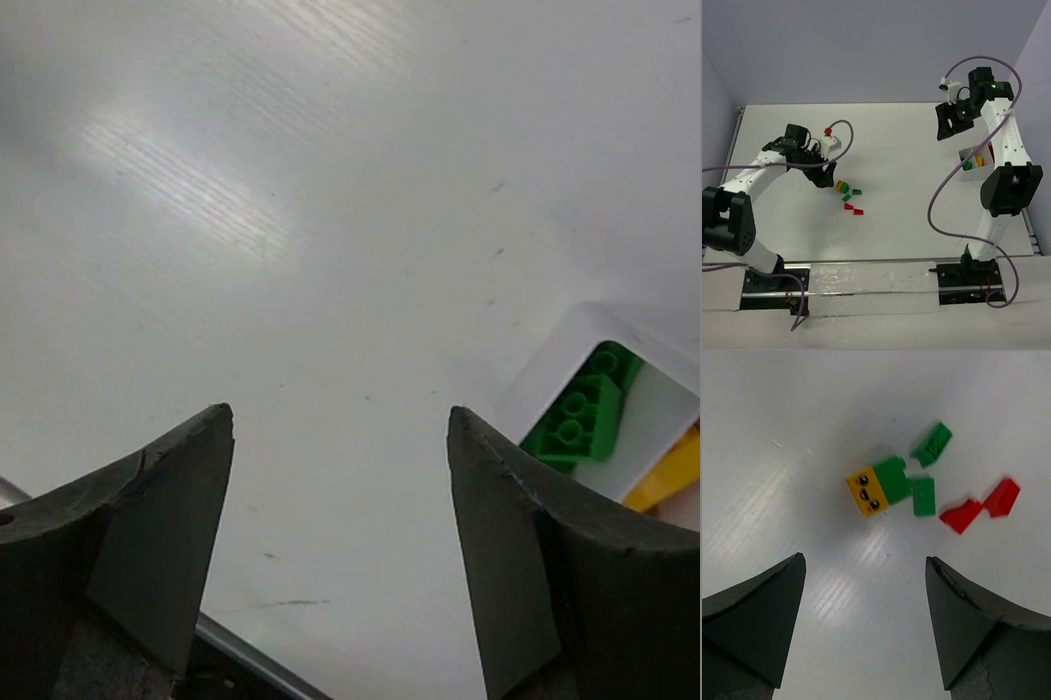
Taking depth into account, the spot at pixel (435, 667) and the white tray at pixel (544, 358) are 26.8 cm apart.
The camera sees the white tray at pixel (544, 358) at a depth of 32.2 cm.
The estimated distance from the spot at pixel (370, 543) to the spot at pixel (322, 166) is 25.9 cm.
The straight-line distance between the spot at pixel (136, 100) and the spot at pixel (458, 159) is 19.6 cm.
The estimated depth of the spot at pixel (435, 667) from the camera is 43.6 cm.
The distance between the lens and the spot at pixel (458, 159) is 31.4 cm.
